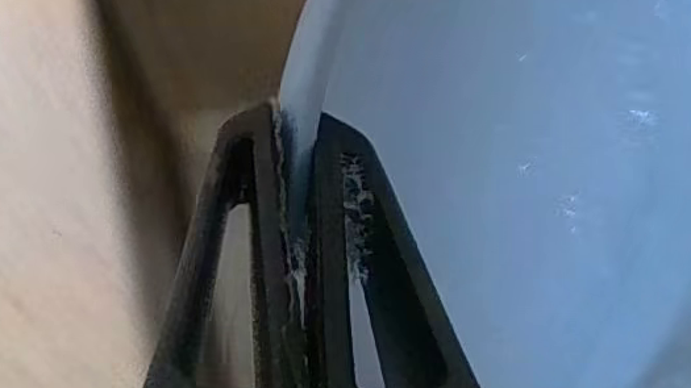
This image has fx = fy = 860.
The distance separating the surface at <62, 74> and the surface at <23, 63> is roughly 1.5 centimeters.
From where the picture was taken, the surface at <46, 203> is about 28.1 centimeters away.
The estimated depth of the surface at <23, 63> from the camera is 29.6 centimeters.
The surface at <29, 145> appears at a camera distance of 28.7 centimeters.
